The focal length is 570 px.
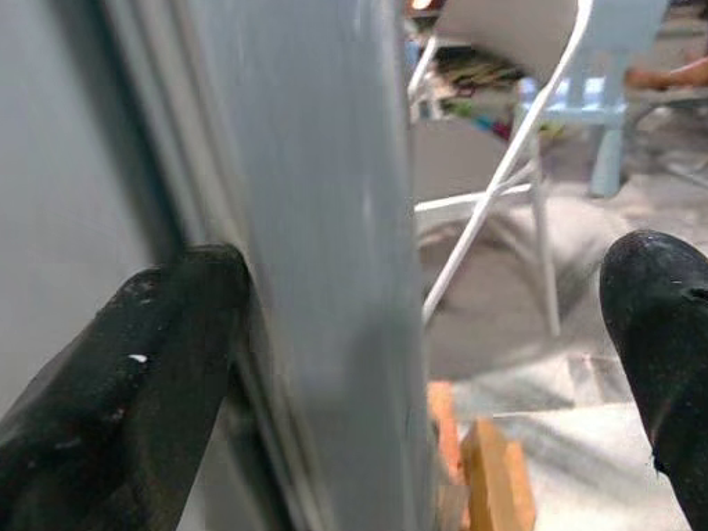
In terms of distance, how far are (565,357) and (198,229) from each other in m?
1.154

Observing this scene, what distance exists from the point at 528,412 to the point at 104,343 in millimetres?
1076

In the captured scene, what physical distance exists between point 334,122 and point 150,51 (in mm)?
29

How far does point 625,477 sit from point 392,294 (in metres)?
1.004

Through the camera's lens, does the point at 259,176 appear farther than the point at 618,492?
No

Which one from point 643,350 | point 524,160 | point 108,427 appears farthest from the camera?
point 524,160

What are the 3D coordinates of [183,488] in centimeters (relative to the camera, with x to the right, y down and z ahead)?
(-2.2, 2.9, 7.7)

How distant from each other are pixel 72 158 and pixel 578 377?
114.3cm

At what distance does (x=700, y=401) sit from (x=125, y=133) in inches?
3.60

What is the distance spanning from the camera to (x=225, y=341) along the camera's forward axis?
9.0cm

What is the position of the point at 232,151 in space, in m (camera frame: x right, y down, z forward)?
(-0.019, -0.018, 0.088)

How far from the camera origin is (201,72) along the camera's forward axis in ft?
0.266

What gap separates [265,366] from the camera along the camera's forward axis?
0.115 m

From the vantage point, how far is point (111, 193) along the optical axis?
0.094 m

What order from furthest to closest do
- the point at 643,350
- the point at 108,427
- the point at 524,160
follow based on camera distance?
1. the point at 524,160
2. the point at 643,350
3. the point at 108,427

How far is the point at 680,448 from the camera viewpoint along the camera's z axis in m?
0.073

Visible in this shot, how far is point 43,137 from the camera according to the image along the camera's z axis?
0.287ft

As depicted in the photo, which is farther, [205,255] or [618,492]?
[618,492]

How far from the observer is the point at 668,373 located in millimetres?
75

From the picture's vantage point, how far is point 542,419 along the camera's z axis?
3.391 feet

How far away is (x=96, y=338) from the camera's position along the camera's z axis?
71 mm

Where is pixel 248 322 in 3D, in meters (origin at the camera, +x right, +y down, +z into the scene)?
(-0.018, 0.010, 0.098)

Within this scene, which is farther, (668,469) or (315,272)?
(315,272)
